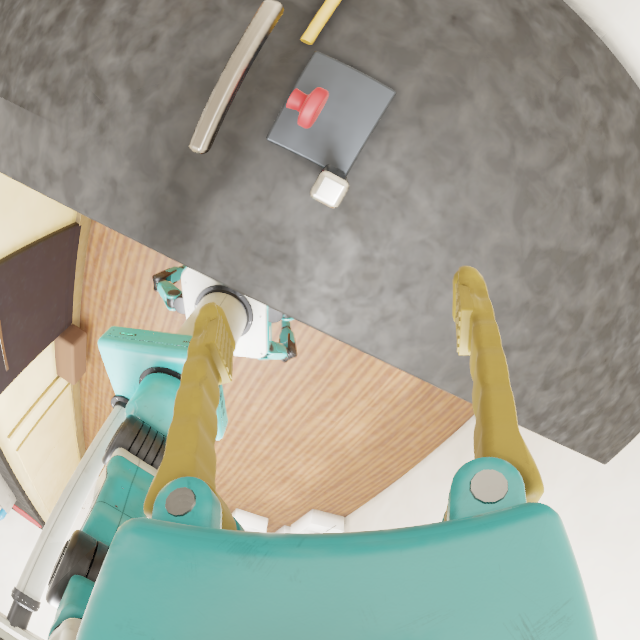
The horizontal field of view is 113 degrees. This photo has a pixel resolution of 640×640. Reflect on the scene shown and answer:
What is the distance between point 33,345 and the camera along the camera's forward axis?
117.1 centimetres

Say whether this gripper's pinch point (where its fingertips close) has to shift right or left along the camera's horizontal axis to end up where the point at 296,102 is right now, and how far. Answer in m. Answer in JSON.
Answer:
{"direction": "left", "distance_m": 0.032}

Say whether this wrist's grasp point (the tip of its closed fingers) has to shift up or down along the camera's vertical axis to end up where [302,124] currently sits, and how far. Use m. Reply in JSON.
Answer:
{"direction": "up", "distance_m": 0.177}

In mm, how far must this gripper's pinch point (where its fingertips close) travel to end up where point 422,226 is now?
283

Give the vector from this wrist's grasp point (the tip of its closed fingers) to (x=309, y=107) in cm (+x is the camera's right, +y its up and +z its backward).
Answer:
(-1.9, 18.4, -7.1)

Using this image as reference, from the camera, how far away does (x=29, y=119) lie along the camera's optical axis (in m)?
0.31

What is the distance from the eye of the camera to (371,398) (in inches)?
69.13

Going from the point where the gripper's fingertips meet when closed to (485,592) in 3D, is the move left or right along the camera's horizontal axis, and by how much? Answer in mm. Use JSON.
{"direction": "right", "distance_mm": 16}

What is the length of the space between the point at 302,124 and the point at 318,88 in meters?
0.04

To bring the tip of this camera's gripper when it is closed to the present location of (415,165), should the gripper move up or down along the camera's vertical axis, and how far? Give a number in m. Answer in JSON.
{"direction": "up", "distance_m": 0.187}

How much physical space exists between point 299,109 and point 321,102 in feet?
0.08

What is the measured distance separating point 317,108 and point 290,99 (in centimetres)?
2.9

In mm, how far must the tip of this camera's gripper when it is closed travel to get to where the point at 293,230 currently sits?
267

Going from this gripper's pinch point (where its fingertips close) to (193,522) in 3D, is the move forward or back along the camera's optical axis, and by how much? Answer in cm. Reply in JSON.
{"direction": "back", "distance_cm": 11.2}

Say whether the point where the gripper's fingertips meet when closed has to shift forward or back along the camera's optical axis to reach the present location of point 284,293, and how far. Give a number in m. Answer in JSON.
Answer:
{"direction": "forward", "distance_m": 0.285}

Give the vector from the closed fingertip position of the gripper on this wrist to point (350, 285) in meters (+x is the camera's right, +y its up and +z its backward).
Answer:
(0.032, 0.042, -0.274)

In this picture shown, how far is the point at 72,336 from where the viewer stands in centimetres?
146.3

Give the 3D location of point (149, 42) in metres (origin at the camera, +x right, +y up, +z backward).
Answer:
(-0.229, 0.372, -0.279)

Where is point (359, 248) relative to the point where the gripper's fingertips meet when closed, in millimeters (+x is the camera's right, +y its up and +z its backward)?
(42, 89, -246)

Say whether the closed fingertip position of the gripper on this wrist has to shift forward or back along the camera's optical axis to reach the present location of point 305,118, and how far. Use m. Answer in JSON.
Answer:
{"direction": "forward", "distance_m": 0.081}
